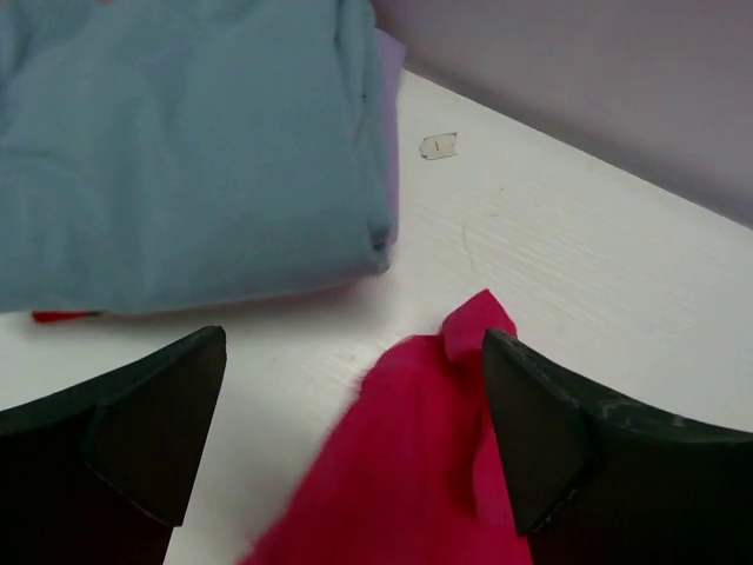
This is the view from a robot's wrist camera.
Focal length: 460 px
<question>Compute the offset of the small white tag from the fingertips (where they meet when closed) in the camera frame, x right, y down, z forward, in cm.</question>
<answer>(5.9, -12.5, 20.0)</answer>
